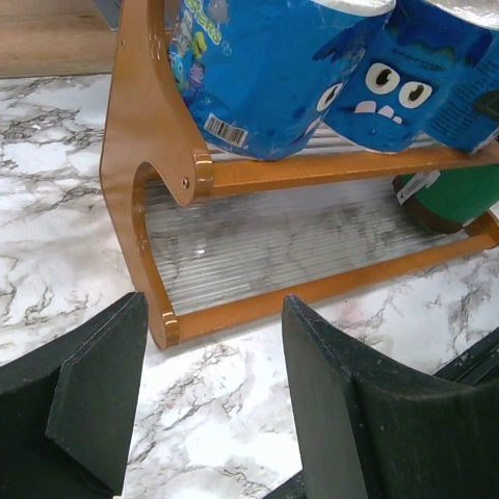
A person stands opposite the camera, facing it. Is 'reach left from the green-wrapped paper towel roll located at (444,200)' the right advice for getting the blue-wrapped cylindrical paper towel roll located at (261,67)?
no
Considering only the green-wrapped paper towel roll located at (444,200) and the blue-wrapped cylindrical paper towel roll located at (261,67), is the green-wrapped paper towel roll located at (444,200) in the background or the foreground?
the background
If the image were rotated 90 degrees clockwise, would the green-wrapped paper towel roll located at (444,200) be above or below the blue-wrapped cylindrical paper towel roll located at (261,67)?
below
